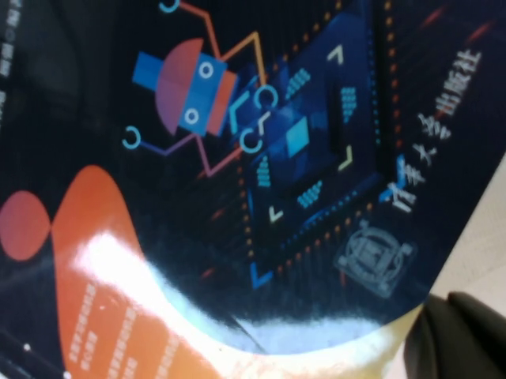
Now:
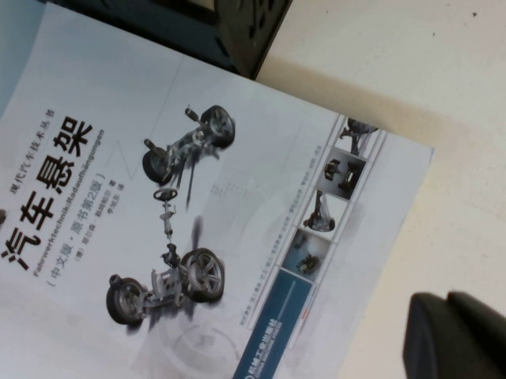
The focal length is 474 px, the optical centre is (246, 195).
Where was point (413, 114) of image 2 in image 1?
out of view
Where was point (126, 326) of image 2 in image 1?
out of view
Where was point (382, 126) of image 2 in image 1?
out of view
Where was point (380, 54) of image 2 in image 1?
out of view
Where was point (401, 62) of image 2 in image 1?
out of view
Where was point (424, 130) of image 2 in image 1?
out of view
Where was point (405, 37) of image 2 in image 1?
out of view
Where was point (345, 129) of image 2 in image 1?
out of view
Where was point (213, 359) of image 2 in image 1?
out of view
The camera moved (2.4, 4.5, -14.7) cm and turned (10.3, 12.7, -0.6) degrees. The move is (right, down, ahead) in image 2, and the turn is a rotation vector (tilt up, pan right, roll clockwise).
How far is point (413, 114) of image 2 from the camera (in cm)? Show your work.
Match in image 1: out of view, so can't triangulate
Depth ≈ 30.4 cm
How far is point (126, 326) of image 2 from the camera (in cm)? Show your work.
Match in image 1: out of view, so can't triangulate
Depth ≈ 29.2 cm
